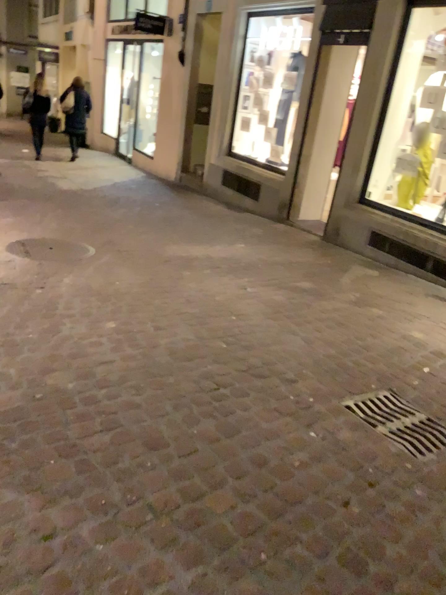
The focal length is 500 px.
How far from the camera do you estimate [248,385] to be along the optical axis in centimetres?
249

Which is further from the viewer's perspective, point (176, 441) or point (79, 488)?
point (176, 441)

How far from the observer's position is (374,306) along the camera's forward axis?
377 centimetres

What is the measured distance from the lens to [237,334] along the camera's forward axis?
304cm

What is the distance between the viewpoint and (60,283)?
11.3 feet

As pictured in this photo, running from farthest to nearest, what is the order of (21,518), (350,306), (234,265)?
1. (234,265)
2. (350,306)
3. (21,518)

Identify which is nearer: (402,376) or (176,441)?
(176,441)

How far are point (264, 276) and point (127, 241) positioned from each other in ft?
4.55

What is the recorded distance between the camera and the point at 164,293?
140 inches

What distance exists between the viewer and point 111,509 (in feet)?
5.34

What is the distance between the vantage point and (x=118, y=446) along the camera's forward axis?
192cm

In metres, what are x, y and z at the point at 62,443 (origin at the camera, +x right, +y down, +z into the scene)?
(-0.61, 0.58, 1.88)

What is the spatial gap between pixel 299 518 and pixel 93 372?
119cm

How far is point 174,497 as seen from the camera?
5.62 feet

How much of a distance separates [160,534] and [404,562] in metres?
0.78

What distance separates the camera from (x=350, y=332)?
10.8 feet

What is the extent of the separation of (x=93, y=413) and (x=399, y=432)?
1380mm

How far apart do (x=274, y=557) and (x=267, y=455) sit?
0.49m

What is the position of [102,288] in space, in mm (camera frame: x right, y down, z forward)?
(-839, -20, 3465)

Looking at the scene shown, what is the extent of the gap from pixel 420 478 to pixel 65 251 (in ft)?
10.6

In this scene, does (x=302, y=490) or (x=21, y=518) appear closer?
(x=21, y=518)

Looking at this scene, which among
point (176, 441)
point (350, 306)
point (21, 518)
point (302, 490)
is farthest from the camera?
point (350, 306)

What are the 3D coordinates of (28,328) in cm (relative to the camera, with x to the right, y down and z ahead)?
(-107, 20, 273)
